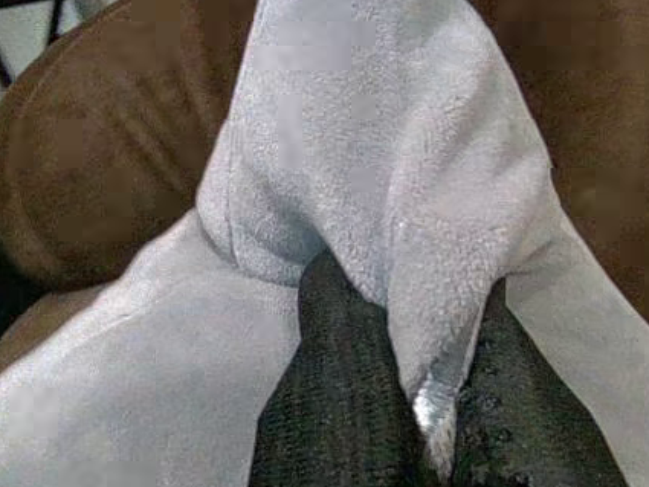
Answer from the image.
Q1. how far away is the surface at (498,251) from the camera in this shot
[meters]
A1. That's 0.075 m.

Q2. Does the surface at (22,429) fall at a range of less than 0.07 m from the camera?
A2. no

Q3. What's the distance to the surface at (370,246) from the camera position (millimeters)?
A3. It's roughly 82 mm from the lens.

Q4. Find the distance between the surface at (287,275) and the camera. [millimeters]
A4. I'd estimate 109 mm.

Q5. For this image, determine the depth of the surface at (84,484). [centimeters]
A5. About 9.1 cm.

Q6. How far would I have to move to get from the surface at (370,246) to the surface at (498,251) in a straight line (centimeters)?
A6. Looks like 1.7 cm.

